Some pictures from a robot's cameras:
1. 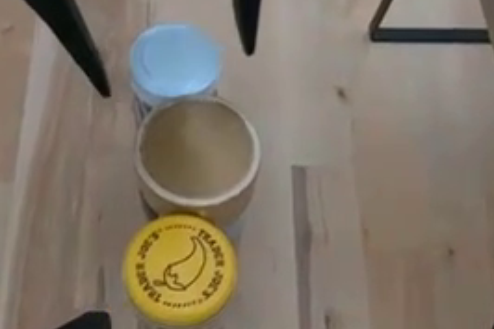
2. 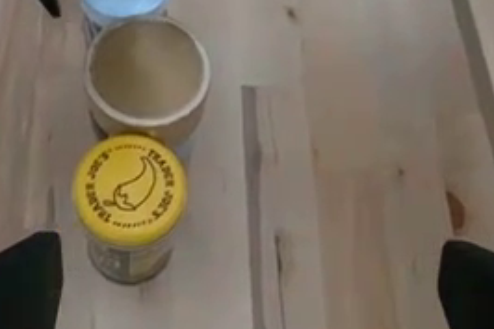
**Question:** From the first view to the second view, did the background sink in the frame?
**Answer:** no

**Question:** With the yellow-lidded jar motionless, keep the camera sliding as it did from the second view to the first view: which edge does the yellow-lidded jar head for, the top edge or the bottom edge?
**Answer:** the bottom edge

